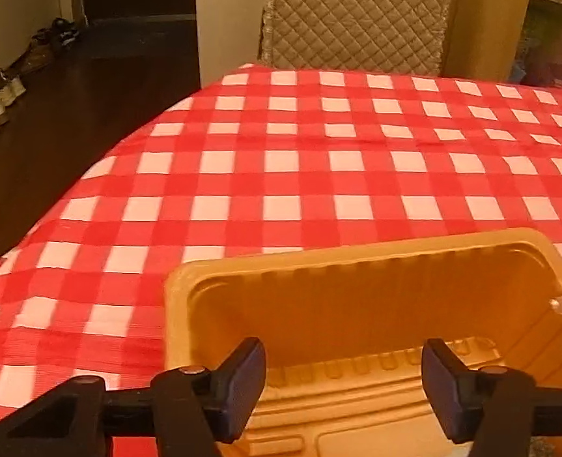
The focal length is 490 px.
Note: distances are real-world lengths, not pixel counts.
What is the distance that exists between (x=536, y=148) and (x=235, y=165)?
0.294 metres

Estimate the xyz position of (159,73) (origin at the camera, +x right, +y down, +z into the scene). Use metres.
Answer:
(-0.600, -0.739, 2.222)

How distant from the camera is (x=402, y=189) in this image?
384 millimetres

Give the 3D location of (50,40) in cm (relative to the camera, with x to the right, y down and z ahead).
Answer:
(-133.5, -104.2, 238.6)

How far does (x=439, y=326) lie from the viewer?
26.9 centimetres

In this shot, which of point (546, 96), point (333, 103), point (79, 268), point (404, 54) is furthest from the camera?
point (404, 54)

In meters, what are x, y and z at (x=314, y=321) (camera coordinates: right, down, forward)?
(0.017, 0.049, 0.253)

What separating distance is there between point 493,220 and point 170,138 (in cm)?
29.0

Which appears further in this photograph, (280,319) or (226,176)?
(226,176)

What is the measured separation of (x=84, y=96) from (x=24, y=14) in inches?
29.70

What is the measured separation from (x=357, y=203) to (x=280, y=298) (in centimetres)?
15.4

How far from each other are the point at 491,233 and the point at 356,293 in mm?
85

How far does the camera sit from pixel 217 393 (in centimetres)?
10.2

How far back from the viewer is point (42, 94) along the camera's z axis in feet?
6.949

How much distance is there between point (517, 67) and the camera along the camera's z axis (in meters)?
1.006

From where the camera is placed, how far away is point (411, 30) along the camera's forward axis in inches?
40.67

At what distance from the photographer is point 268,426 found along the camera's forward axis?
0.788 feet

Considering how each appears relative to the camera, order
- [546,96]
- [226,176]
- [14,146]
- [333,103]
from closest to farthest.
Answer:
[226,176] < [333,103] < [546,96] < [14,146]

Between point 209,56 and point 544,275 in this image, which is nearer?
point 544,275

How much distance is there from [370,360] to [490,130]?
30.5 cm

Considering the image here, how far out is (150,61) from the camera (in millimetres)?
2341

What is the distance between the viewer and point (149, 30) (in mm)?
2655

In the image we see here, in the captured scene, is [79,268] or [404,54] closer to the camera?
[79,268]
